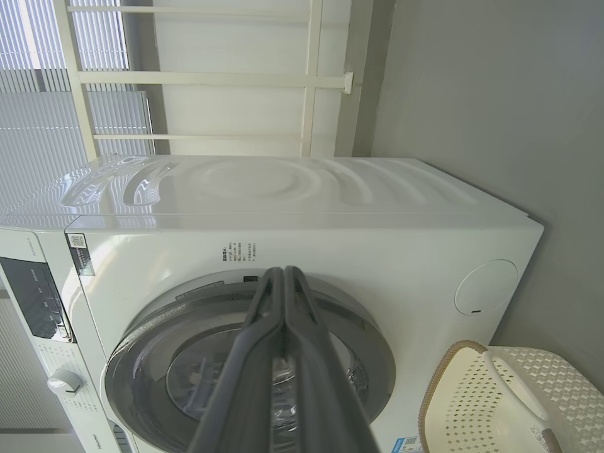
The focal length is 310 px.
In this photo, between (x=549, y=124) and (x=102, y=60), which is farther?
(x=102, y=60)

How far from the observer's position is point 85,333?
382 mm

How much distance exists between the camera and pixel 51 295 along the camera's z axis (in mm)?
358

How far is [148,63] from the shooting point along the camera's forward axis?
92.4cm

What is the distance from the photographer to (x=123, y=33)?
2.872ft

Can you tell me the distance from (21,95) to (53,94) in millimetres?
110

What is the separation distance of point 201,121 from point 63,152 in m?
0.522

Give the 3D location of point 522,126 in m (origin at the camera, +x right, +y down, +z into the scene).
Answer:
(0.325, -0.148, 0.476)

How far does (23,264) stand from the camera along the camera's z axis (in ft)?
1.123

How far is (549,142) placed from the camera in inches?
17.06

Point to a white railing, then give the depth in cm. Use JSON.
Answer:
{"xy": [211, 78], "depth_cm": 93.7}

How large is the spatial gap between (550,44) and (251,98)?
78.5 centimetres

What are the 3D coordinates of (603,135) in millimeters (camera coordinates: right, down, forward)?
(344, -104, 366)

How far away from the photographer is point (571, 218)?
1.327ft

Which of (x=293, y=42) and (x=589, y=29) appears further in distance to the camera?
(x=293, y=42)

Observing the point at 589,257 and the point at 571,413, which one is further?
the point at 589,257

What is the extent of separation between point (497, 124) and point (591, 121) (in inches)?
5.99

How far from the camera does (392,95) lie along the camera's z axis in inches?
35.26
